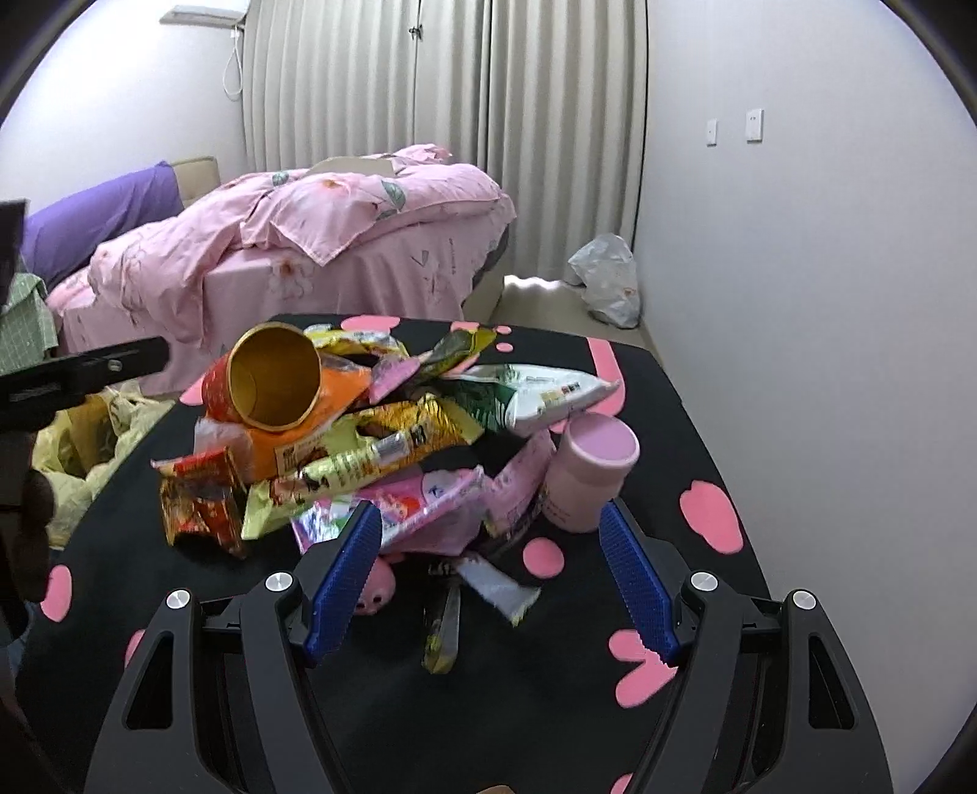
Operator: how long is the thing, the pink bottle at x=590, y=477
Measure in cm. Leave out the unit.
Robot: 8.1
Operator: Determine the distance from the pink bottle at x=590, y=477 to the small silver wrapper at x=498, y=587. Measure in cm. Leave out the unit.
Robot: 8.6
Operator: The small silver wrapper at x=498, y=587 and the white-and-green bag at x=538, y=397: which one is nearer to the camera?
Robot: small silver wrapper
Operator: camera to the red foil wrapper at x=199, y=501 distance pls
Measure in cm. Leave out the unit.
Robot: 18.1
